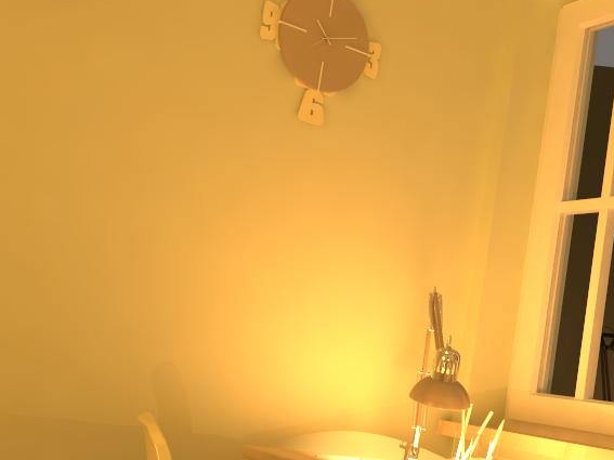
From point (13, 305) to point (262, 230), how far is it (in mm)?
638

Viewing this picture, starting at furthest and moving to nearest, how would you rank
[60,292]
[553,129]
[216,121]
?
[553,129] → [216,121] → [60,292]

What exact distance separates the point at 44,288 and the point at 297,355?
67cm

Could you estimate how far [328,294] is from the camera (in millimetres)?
2504

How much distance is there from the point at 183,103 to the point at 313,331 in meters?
0.66

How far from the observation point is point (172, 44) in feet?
7.61

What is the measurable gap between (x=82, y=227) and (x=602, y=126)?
143cm

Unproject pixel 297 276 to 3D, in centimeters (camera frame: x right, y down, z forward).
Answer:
(-2, 12, 246)

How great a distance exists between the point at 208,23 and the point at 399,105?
0.59 meters

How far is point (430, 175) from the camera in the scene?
2697 millimetres

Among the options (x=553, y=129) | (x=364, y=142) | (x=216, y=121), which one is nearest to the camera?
(x=216, y=121)

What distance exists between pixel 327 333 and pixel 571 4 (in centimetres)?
122

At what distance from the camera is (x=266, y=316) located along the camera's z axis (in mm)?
2406

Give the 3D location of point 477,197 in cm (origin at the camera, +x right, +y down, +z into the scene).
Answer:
(49, -9, 278)

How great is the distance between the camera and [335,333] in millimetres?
2507

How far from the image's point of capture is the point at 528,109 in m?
2.83

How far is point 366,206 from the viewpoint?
8.47 feet

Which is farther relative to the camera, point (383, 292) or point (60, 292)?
point (383, 292)

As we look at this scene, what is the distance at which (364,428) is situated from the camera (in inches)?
99.9

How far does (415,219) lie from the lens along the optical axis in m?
2.66

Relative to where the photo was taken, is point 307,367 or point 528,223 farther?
point 528,223

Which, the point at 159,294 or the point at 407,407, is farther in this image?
the point at 407,407

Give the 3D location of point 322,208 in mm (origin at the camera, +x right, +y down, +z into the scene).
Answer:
(40, -55, 2507)
